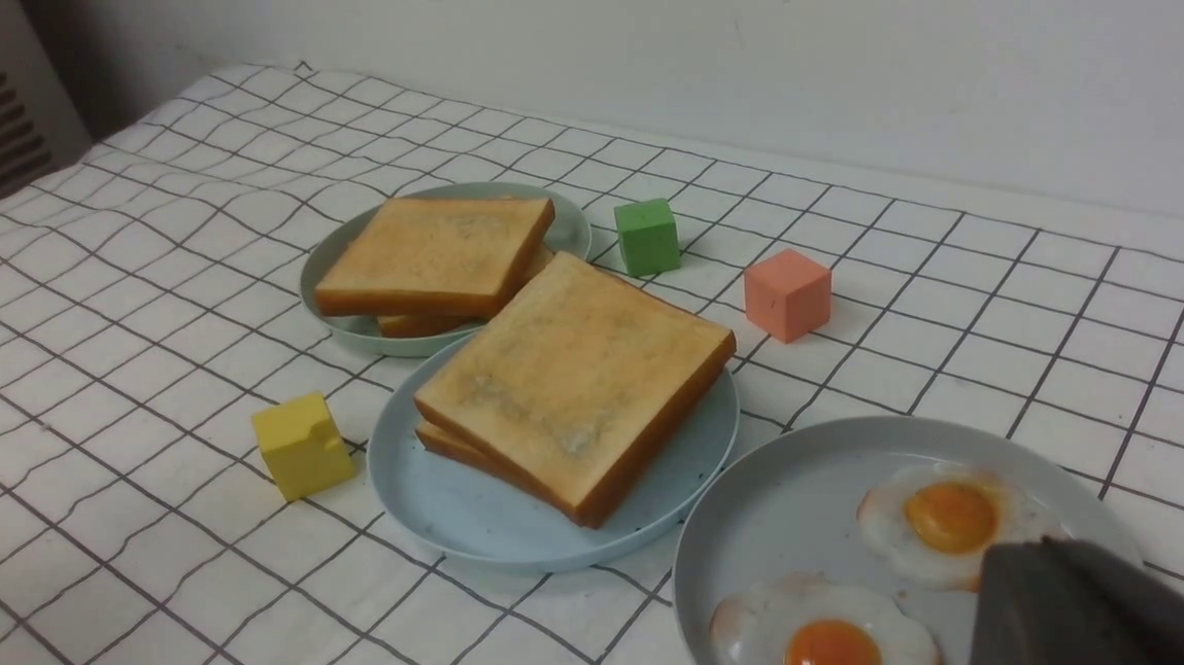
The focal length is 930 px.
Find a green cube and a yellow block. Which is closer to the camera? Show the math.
Green cube: pixel (644, 219), depth ≈ 59.0 cm
Yellow block: pixel (301, 441), depth ≈ 45.8 cm
Depths: 45.8 < 59.0
Answer: yellow block
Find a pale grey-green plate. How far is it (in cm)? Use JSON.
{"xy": [356, 333], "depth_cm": 57.3}
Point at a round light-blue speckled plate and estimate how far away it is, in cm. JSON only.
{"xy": [479, 521], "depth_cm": 44.9}
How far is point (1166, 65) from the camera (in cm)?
53.6
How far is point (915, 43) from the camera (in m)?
0.605
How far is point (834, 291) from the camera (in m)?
0.568
